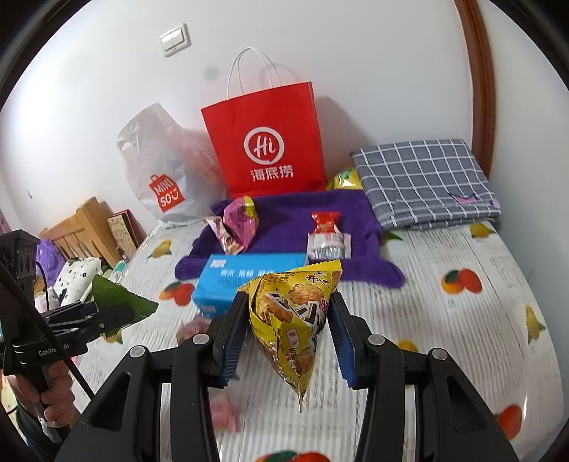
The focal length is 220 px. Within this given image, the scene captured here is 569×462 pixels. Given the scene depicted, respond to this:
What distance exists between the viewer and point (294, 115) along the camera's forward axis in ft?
1.204

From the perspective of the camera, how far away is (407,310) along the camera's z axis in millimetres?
255

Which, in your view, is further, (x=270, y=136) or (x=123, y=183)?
(x=123, y=183)

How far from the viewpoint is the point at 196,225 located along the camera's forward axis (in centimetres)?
53.3

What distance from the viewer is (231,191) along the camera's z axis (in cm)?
50.5

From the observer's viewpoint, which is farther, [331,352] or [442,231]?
[442,231]

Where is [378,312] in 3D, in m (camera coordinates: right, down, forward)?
(0.120, 0.095, 0.265)

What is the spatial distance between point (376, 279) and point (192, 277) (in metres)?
0.319

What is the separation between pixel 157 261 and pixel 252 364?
1.160 feet

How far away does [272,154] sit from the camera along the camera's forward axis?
0.425m

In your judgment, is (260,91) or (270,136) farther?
(270,136)

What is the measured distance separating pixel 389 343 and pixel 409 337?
0.682ft

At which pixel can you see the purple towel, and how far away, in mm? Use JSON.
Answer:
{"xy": [295, 216], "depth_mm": 463}

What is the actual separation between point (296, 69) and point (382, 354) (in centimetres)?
56.3

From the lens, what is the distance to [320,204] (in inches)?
18.41

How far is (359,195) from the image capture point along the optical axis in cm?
42.9

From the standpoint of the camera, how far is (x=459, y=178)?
38.8 cm

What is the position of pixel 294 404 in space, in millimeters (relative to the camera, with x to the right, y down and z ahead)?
(6, 181, 195)
